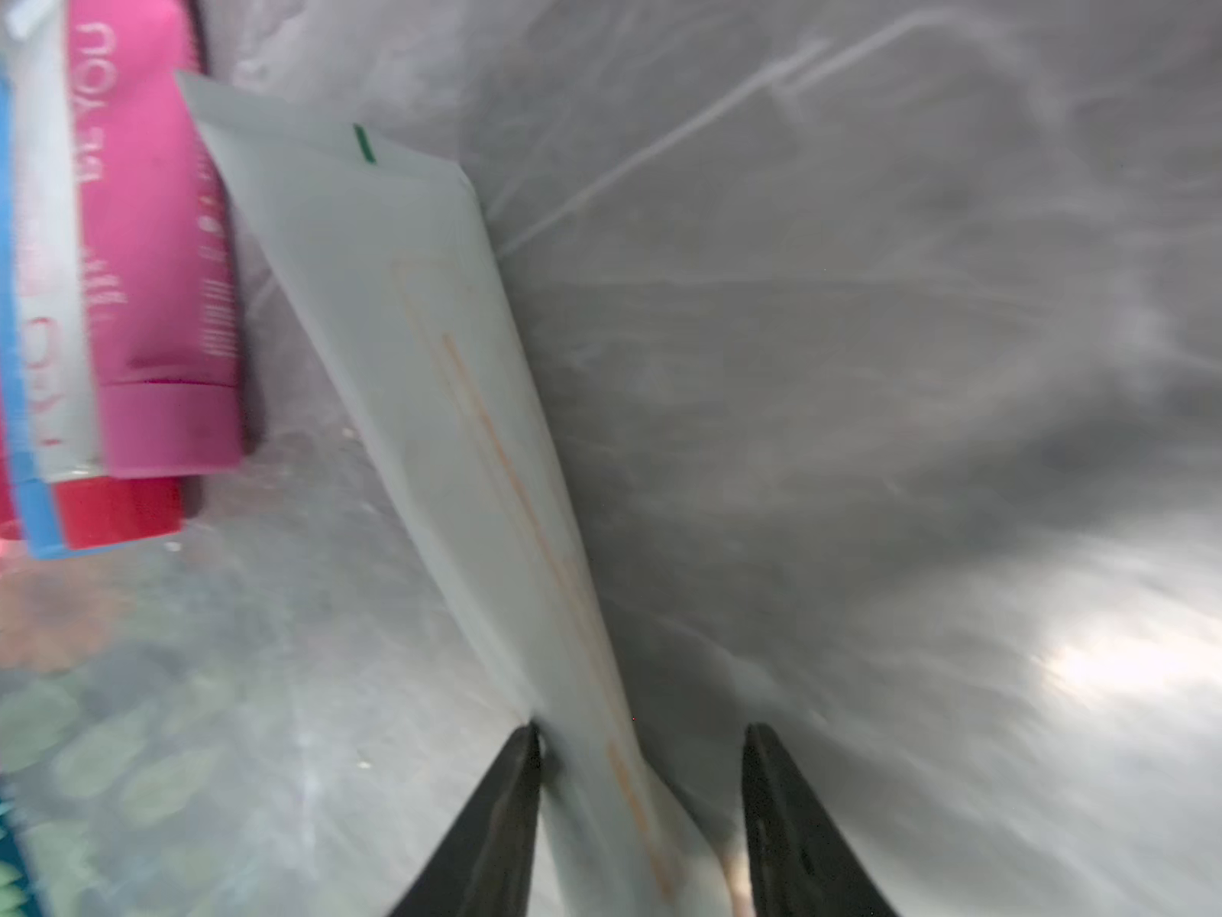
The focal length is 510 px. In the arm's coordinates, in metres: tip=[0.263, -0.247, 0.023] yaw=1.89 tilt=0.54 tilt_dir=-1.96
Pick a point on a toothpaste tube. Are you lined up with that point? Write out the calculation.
Toothpaste tube: at (157, 262)
Where the gripper would land: (684, 706)
Error right in the picture ≈ -0.137 m
Error up in the picture ≈ 0.094 m
Picture right, in the arm's axes = (cos(yaw), sin(yaw)) = (cos(1.89), sin(1.89)) = (-0.314, 0.949)
Picture up, in the arm's axes = (-sin(yaw), cos(yaw)) = (-0.949, -0.314)
Move = error right * picture right + error up * picture up = -0.137 * (-0.314, 0.949) + 0.094 * (-0.949, -0.314) = (-0.046, -0.160) m
New position = tip + move = (0.263, -0.247) + (-0.046, -0.160) = (0.217, -0.407) m
Length of the move = sqrt((-0.046)^2 + (-0.160)^2) = 0.166 m
Lined up (within 0.02 m)? 0.166 >= 0.02, so no
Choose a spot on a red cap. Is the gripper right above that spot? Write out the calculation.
Red cap: at (111, 510)
Where the gripper would land: (684, 706)
Error right in the picture ≈ -0.167 m
Error up in the picture ≈ 0.031 m
Picture right, in the arm's axes = (cos(yaw), sin(yaw)) = (cos(1.89), sin(1.89)) = (-0.314, 0.949)
Picture up, in the arm's axes = (-sin(yaw), cos(yaw)) = (-0.949, -0.314)
Move = error right * picture right + error up * picture up = -0.167 * (-0.314, 0.949) + 0.031 * (-0.949, -0.314) = (0.023, -0.168) m
New position = tip + move = (0.263, -0.247) + (0.023, -0.168) = (0.286, -0.415) m
Length of the move = sqrt(0.023^2 + (-0.168)^2) = 0.170 m
Lined up (within 0.02 m)? 0.170 >= 0.02, so no
